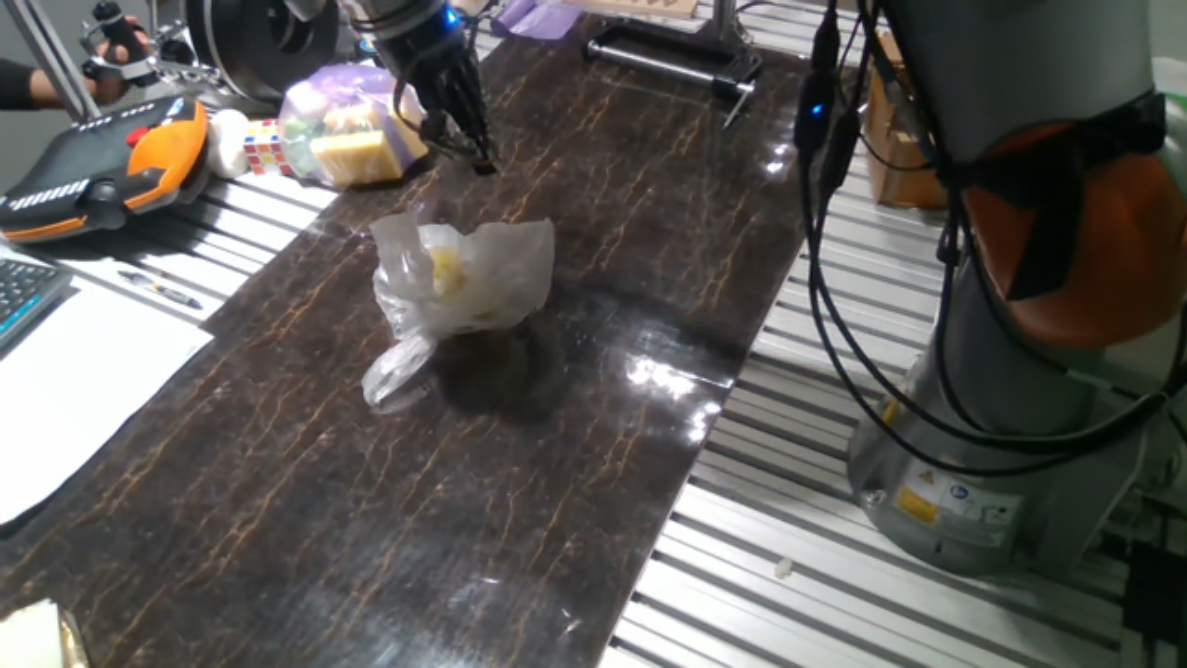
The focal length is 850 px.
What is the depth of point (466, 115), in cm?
77.3
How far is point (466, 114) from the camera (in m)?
0.771
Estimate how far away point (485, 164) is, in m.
0.821
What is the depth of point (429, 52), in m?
0.710
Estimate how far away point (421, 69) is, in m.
0.718
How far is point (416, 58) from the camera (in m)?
0.710
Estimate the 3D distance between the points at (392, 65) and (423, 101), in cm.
3.9
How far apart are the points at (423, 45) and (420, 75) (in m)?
0.027
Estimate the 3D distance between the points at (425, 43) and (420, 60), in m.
0.015
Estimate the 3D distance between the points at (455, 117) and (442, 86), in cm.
3.5
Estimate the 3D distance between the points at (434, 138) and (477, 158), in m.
0.075
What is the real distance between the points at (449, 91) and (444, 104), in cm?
1.6
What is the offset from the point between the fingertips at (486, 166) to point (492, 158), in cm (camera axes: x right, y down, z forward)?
0.6, -0.7, -0.1
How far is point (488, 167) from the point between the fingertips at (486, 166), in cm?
1.6
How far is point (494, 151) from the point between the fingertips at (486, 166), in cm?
1.7
